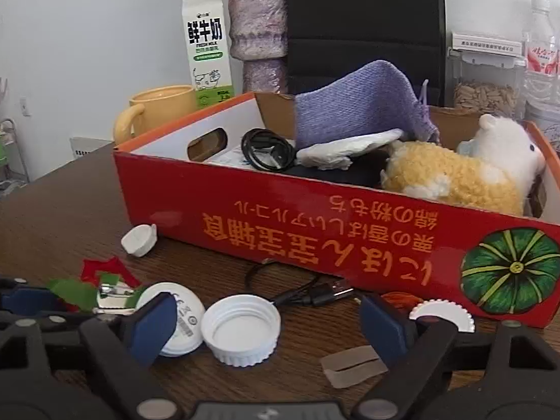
If I poke the right side of the upturned white bottle cap at [241, 330], as seen in the image, does it move closer to the plush sheep?
[1] no
[2] yes
Answer:
1
A point further along the ray from the upturned white bottle cap at [241, 330] past the plush sheep lies on which side of the plush sheep, left or right?
[1] left
[2] right
Answer:
2
If the items were listed from top to bottom as they appear in the image, would the plush sheep come before the upturned white bottle cap at [241, 330]?
[1] yes
[2] no
Answer:
1
Counting pixel rows from the top of the image, which of the upturned white bottle cap at [241, 330] or the plush sheep has the higher row index?
[1] the upturned white bottle cap
[2] the plush sheep
Answer:
1
